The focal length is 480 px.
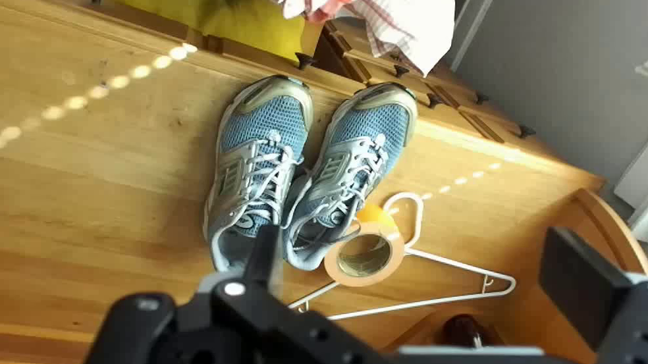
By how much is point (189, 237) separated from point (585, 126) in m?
0.720

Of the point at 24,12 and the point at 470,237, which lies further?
the point at 470,237

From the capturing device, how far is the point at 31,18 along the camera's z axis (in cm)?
50.1

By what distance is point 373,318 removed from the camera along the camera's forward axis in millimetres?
829

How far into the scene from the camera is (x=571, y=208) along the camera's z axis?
770 mm

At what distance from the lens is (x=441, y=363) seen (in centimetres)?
9.3

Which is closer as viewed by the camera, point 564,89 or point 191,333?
point 191,333

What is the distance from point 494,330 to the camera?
33.96 inches

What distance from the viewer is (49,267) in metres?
0.657

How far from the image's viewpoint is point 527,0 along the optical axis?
113.1 cm

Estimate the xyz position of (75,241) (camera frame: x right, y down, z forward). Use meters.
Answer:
(-0.334, 0.080, 0.644)

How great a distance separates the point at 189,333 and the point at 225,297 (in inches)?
0.45

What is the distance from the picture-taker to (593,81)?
2.953ft

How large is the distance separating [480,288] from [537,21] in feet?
2.055

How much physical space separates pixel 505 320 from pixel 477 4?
84.4 centimetres

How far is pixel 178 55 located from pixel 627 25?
2.550 feet

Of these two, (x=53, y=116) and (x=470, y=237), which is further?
(x=470, y=237)

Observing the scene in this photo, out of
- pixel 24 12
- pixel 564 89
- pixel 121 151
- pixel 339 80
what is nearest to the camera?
pixel 24 12

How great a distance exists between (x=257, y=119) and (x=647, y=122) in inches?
25.11

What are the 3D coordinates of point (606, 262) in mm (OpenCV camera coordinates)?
(76, 22, 130)

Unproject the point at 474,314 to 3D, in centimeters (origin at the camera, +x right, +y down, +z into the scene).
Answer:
(26.8, 23.7, 86.3)

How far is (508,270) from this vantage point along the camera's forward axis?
826mm

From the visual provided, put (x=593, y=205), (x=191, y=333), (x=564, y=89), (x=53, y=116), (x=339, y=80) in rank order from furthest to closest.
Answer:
(x=564, y=89) > (x=593, y=205) > (x=339, y=80) > (x=53, y=116) > (x=191, y=333)
